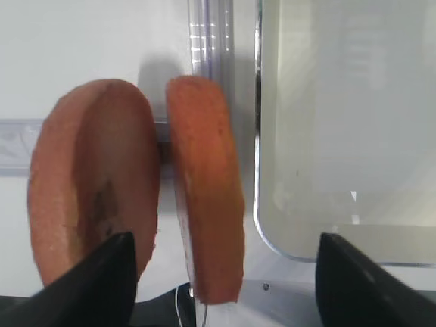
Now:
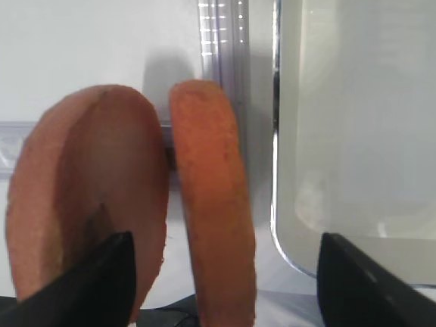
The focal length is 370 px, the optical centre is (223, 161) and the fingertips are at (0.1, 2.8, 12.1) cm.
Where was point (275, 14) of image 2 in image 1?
[257, 21]
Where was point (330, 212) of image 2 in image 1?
[305, 201]
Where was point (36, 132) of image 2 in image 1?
[54, 114]
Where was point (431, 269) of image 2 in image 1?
[398, 249]
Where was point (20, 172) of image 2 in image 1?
[41, 146]
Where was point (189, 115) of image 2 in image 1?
[188, 100]
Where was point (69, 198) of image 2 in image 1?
[84, 170]
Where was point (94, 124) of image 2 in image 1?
[103, 110]
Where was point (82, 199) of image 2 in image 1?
[94, 173]
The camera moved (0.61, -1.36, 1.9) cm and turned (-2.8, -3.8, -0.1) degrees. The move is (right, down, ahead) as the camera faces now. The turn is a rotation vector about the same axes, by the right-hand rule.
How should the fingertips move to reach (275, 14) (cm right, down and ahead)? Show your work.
Match in image 1: (257, 21)
Lens distortion: small, but the parallax is too slight for a reliable depth
Depth by eye: about 15.6 cm
Right of the camera = (x - centre x) * depth / focal length = (275 - 223) * 15.6 / 370 = 2.2 cm
Down from the camera = (y - centre y) * depth / focal length = (14 - 161) * 15.6 / 370 = -6.2 cm
Offset = (right, down, depth) - fingertips = (2.2, -6.2, 15.6) - (0.1, 2.8, 12.1) = (2.1, -9.0, 3.5) cm
Between the fingers? no
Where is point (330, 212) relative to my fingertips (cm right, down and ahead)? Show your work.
Match in image 1: (305, 201)
Lens distortion: small
Corrected for the turn = (305, 201) rotated by (2.8, 3.8, 0.1) degrees = (331, 183)
Parallax in y = 183 - 212 = -29 px
Pixels from centre = 183 - 161 = 22 px
Depth = (focal length * move down - pixels from centre * move ahead) / parallax = (370 * (-1.36) - 22 * 1.9) / (-29) = (-503.2 - 41.8) / (-29) = -545 / (-29) = 18.8 cm
Right of the camera = (x - centre x) * depth / focal length = (330 - 223) * 18.8 / 370 = 5.4 cm
Down from the camera = (y - centre y) * depth / focal length = (212 - 161) * 18.8 / 370 = 2.6 cm
Offset = (right, down, depth) - fingertips = (5.4, 2.6, 18.8) - (0.1, 2.8, 12.1) = (5.3, -0.2, 6.7) cm
Between the fingers? no
